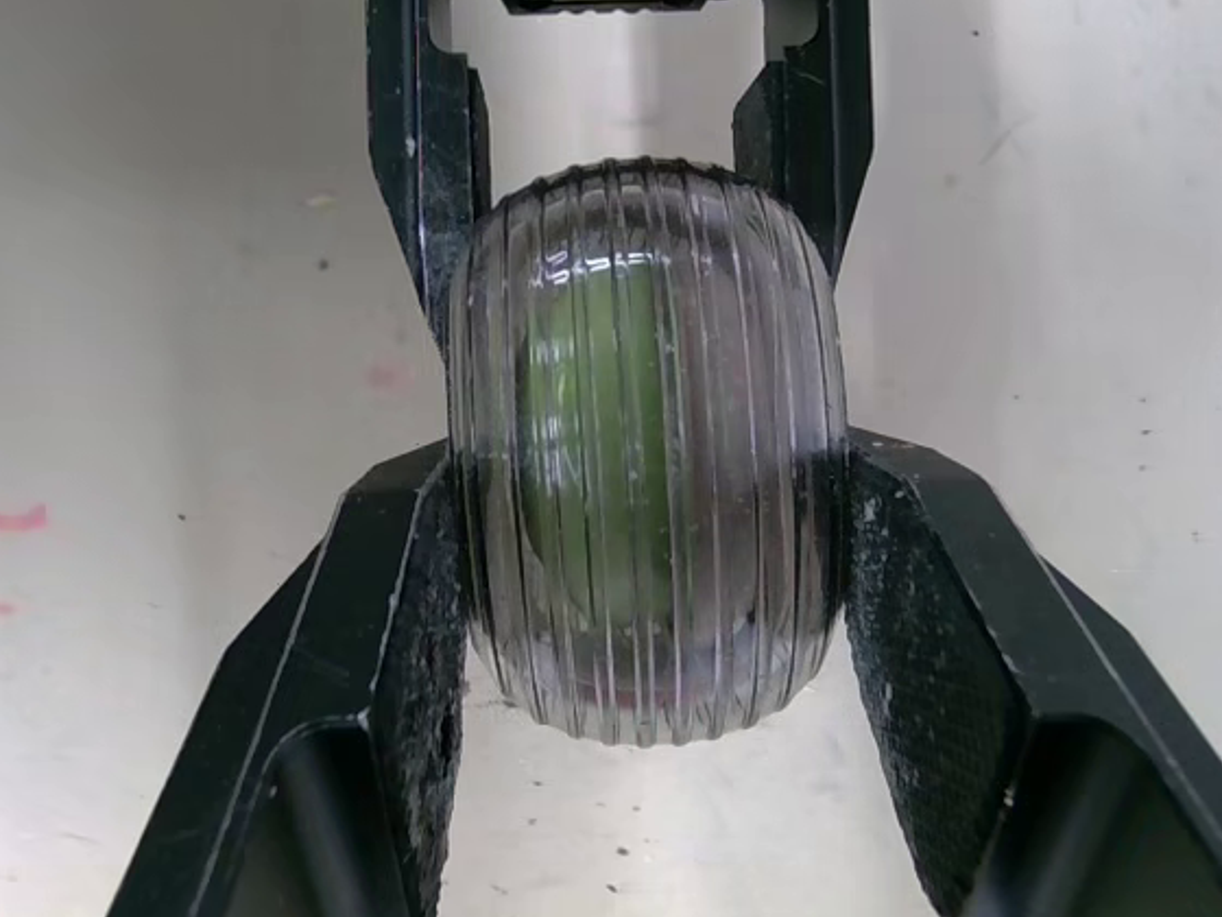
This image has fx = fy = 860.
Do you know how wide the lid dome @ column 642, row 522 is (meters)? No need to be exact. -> roughly 0.04 m
